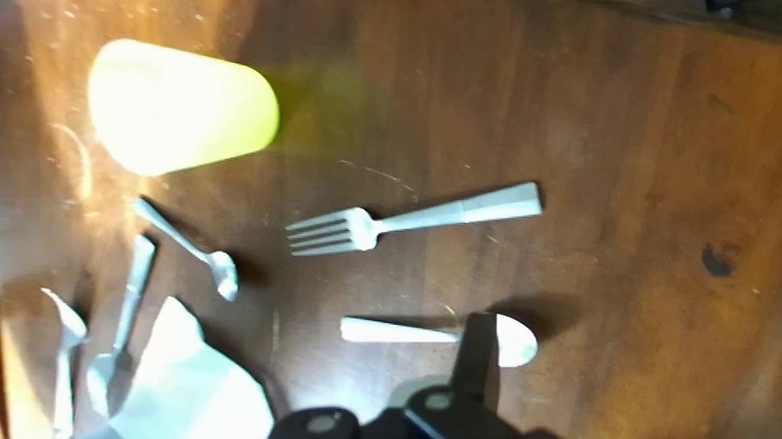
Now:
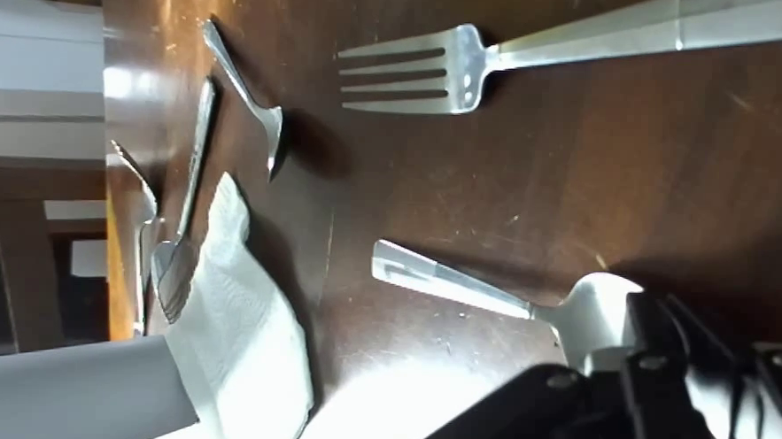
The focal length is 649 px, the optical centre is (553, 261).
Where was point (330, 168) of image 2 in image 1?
[268, 283]
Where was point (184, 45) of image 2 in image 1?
[110, 213]
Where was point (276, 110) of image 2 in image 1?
[219, 253]
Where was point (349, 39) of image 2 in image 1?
[277, 212]
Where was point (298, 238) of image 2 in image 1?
[247, 329]
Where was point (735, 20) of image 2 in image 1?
[484, 211]
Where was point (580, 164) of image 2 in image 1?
[430, 268]
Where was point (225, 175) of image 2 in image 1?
[169, 298]
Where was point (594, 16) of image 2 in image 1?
[425, 207]
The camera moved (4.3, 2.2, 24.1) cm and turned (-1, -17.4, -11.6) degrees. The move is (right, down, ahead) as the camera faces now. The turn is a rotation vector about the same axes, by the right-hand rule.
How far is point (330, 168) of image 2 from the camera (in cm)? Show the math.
In image 1: (268, 283)
Lens distortion: small
With the camera's turn undone = (268, 283) rotated by (1, 17.4, 11.6) degrees = (482, 236)
Disparity in x = 482 - 330 = 152 px
Pixels from centre = 482 - 553 = -71 px
Depth = (focal length * move right - pixels from centre * move ahead) / disparity = (649 * 4.3 - (-71) * 24.1) / 152 = (2790.7 - (-1711.1)) / 152 = 4501.8 / 152 = 29.6 cm
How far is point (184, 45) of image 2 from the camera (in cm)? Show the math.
In image 1: (110, 213)
Lens distortion: small
With the camera's turn undone = (110, 213) rotated by (1, 17.4, 11.6) degrees = (370, 151)
Disparity in x = 370 - 184 = 186 px
Pixels from centre = 370 - 553 = -183 px
Depth = (focal length * move right - pixels from centre * move ahead) / disparity = (649 * 4.3 - (-183) * 24.1) / 186 = (2790.7 - (-4410.3)) / 186 = 7201 / 186 = 38.7 cm
